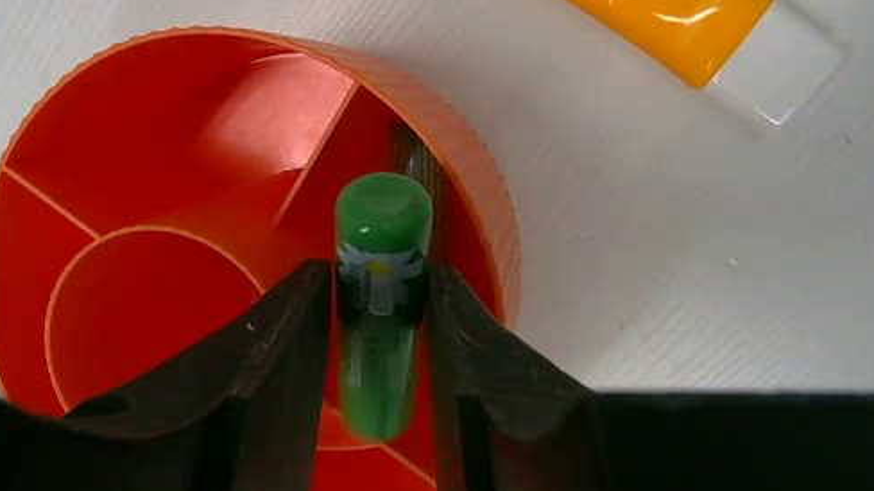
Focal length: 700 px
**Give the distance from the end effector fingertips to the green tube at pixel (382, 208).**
3cm

